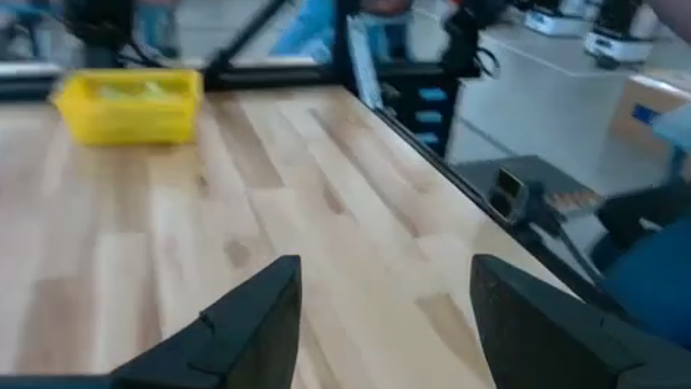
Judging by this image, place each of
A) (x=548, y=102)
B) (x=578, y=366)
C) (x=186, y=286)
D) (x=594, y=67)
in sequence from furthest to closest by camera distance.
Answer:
(x=594, y=67), (x=548, y=102), (x=186, y=286), (x=578, y=366)

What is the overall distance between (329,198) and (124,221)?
0.640ft

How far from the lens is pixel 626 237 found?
41.40 inches

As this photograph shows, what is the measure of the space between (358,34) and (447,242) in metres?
0.442

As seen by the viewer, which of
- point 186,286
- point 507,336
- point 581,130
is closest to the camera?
point 507,336

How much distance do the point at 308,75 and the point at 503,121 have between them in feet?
8.792

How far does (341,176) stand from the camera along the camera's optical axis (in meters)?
0.538

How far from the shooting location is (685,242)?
2.920ft

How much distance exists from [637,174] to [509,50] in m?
2.199

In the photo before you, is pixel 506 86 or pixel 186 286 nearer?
pixel 186 286

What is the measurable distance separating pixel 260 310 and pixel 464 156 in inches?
107.09

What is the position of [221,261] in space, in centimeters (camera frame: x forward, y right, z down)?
(39.6, -10.2, 5.5)

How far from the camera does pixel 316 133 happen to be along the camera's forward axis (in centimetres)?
63.5

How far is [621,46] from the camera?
12.909 ft

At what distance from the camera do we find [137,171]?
51.3cm

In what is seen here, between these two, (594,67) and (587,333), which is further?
(594,67)

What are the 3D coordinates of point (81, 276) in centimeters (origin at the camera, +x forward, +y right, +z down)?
(36.8, -20.3, 6.3)

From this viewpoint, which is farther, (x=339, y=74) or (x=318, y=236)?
(x=339, y=74)

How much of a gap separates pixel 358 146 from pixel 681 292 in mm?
680

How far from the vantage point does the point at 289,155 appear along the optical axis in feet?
1.879

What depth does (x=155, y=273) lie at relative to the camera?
0.377 metres

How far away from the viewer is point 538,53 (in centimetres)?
442.6

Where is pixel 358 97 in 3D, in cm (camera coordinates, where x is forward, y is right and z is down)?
(78.2, 2.2, -15.8)
